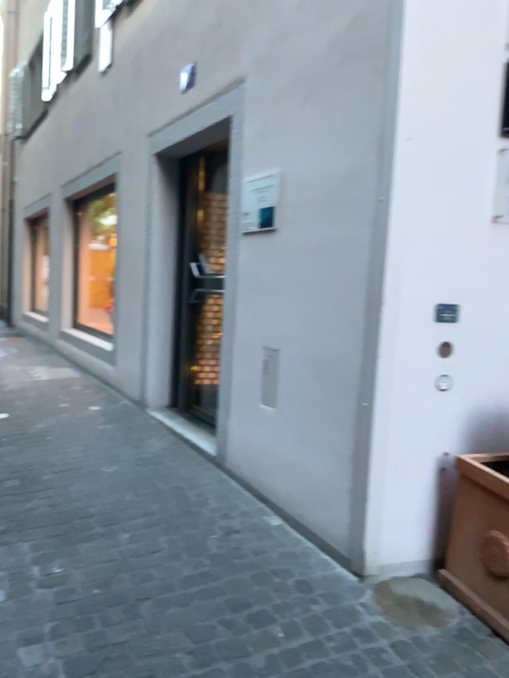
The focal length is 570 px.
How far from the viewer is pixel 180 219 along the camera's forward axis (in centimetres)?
459

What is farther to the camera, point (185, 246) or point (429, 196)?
point (185, 246)

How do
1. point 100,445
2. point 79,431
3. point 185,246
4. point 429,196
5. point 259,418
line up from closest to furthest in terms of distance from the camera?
point 429,196
point 259,418
point 100,445
point 79,431
point 185,246

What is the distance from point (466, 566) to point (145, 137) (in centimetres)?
397

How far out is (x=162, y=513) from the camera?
2824 mm

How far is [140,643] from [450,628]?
1.10 m

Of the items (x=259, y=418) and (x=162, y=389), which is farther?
(x=162, y=389)

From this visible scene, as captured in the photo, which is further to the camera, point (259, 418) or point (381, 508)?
point (259, 418)

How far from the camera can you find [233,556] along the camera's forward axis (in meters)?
2.47

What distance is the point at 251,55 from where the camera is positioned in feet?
10.6

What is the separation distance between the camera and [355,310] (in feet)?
7.94

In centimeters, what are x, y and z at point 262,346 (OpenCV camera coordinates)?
(5, 8, 312)

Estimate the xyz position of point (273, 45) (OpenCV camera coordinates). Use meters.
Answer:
(0.10, -1.52, 3.02)

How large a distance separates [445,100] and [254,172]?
1.21m

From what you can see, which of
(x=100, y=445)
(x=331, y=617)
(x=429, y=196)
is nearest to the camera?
(x=331, y=617)

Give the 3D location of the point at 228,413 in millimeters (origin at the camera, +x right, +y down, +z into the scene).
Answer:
(-152, 487, 3396)

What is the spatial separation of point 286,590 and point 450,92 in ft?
6.76

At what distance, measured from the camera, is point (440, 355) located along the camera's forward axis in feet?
7.68

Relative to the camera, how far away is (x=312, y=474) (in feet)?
8.75

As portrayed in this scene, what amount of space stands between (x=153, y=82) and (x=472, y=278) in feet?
11.1

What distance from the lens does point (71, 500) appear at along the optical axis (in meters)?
2.92

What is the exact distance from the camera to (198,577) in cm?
230

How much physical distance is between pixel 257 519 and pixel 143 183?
3.09 metres
